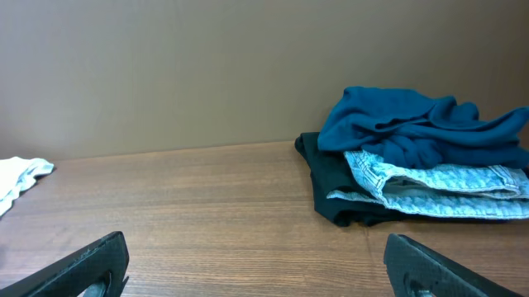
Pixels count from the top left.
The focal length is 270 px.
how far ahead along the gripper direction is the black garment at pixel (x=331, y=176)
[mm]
279mm along the approach axis.
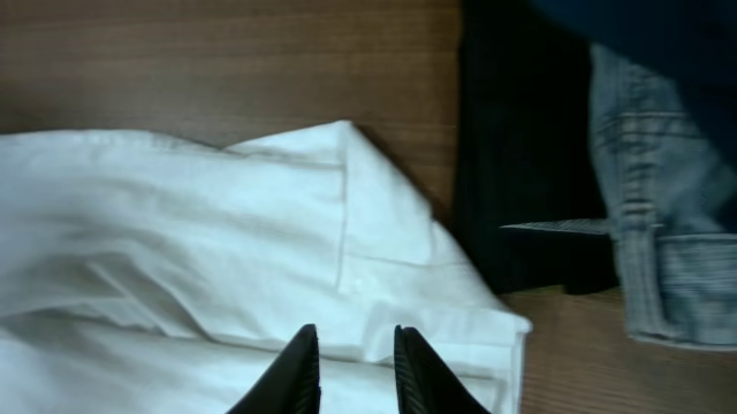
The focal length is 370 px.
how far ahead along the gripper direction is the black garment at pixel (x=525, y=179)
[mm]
95mm along the approach axis.
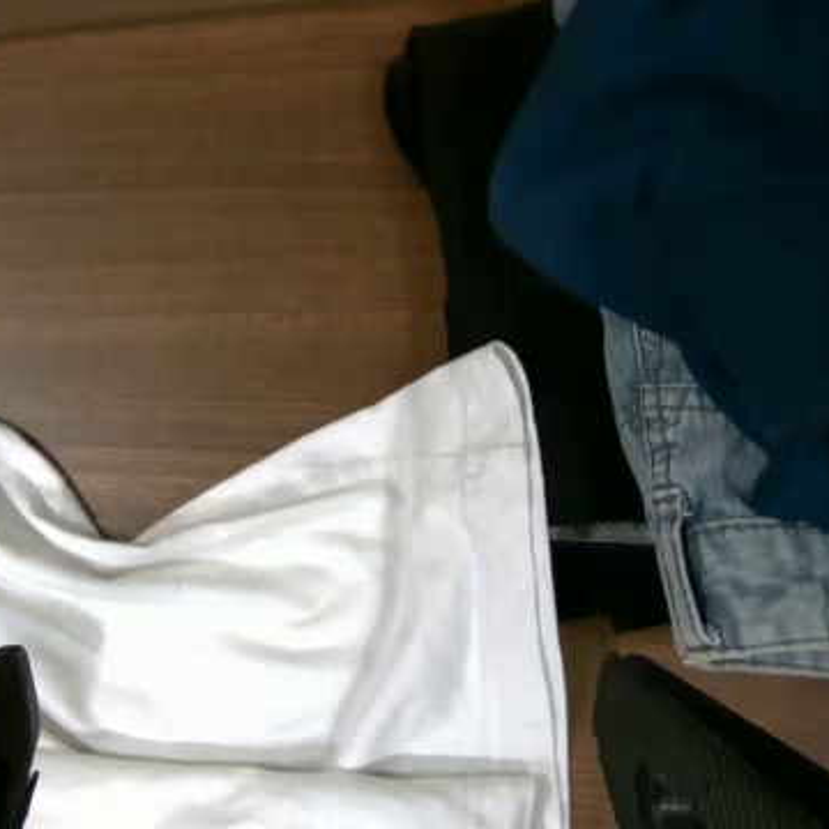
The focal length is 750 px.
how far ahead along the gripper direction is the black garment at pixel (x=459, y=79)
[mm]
277mm along the approach axis.
